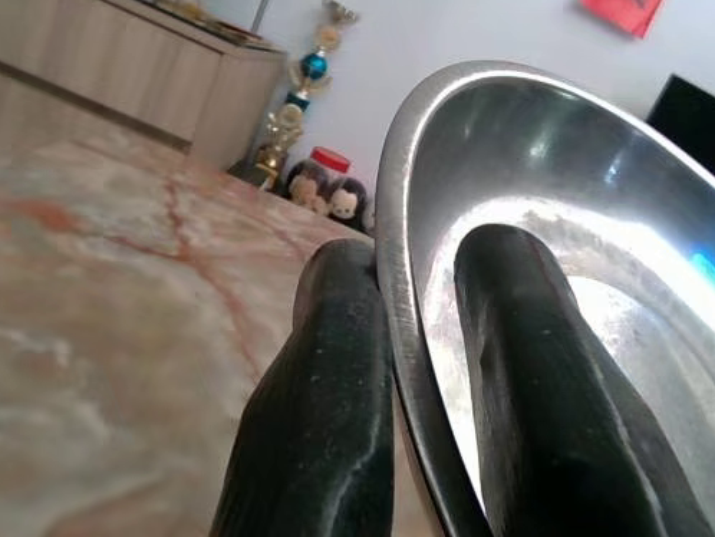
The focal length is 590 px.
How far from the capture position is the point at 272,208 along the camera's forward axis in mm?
784

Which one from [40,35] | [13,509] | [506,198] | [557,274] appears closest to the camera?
[557,274]

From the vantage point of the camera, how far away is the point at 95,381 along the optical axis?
1.151 feet

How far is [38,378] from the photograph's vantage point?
335mm

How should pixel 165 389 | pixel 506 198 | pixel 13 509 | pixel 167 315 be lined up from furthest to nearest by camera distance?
pixel 167 315, pixel 165 389, pixel 13 509, pixel 506 198

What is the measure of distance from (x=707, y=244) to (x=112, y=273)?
1.366 feet

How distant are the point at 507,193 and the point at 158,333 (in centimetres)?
31.8

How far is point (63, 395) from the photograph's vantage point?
0.330 metres

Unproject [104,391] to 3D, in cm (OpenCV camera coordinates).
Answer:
(-14.6, 7.1, 34.6)

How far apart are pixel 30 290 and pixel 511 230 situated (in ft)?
1.296

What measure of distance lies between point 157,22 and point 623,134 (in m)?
0.851

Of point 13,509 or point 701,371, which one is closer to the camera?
point 701,371

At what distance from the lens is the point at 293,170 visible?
1.430 meters

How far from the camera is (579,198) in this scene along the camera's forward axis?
7.48 inches

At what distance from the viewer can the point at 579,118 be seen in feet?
0.583

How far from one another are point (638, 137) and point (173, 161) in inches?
27.60

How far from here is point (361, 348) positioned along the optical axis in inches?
2.68

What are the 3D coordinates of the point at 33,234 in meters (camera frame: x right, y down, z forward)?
(-0.257, -0.027, 0.470)

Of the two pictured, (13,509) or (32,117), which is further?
(32,117)

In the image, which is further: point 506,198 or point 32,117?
point 32,117

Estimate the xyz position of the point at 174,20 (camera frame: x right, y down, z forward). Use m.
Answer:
(-0.276, -0.374, 0.868)

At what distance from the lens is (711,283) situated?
20.1 centimetres
